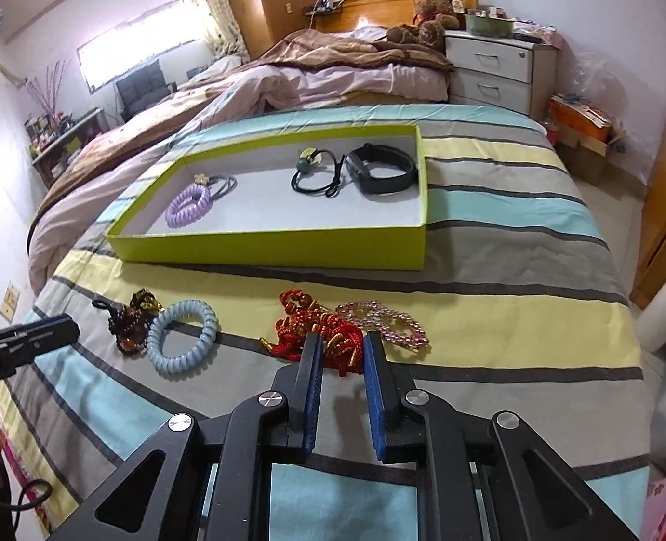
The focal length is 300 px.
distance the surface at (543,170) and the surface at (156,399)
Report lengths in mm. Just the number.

359

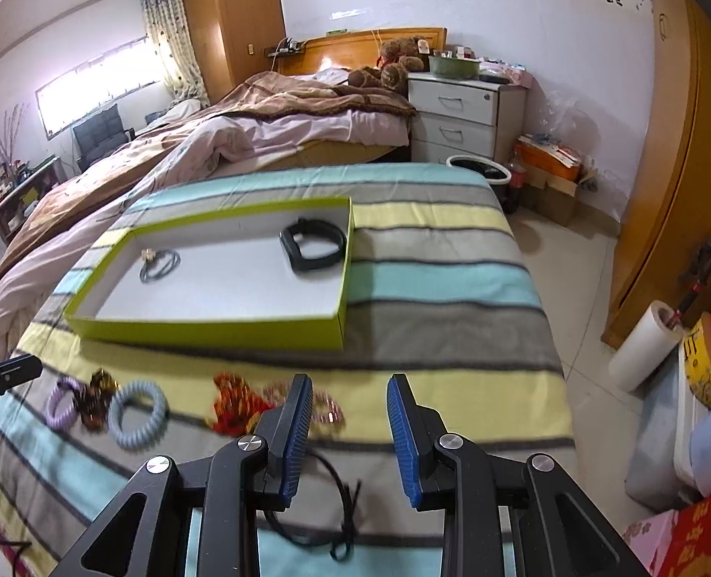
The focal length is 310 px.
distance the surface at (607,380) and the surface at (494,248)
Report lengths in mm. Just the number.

780

